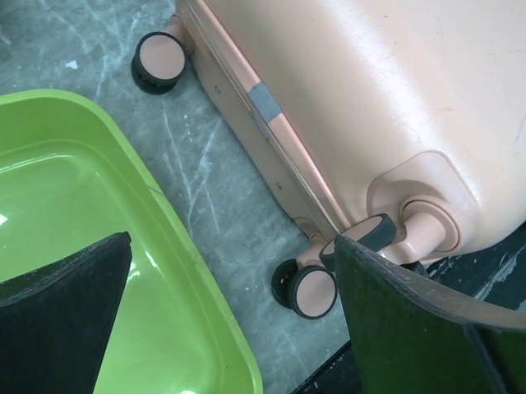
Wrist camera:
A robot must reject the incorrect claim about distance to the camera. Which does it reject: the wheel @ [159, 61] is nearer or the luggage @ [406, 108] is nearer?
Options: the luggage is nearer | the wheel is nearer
the wheel is nearer

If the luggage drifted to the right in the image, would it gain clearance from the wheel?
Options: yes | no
yes

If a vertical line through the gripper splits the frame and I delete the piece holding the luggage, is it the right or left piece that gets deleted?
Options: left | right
right

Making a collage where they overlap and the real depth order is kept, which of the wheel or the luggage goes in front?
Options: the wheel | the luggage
the luggage

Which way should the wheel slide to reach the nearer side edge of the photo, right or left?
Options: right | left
left

